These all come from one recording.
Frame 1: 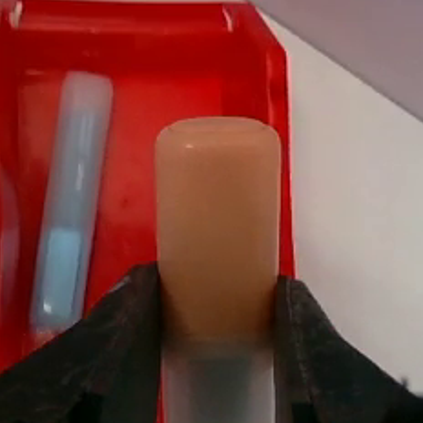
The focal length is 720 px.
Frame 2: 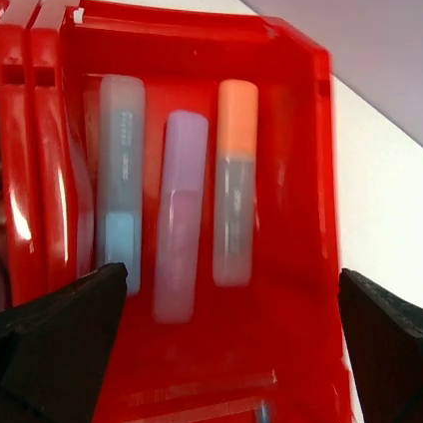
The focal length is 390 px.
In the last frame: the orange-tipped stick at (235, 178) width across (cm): 2.2
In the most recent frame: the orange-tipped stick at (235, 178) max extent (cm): 11.8
